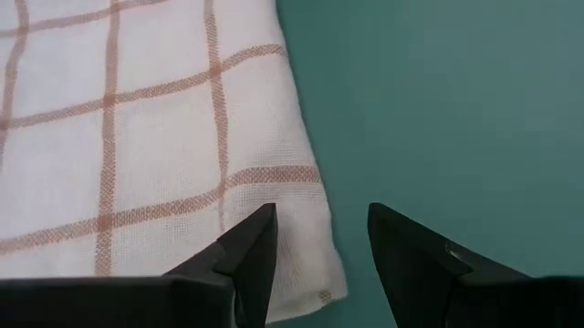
If I'm the end effector, what's the offset to the cloth at pixel (155, 140) from my fingertips? left: 7.5 cm, up: 2.0 cm, forward: 3.6 cm
Work out where to send the fingers, relative to themselves, to reach the strip at pixel (9, 91). left: 15.9 cm, up: 4.0 cm, forward: 6.0 cm
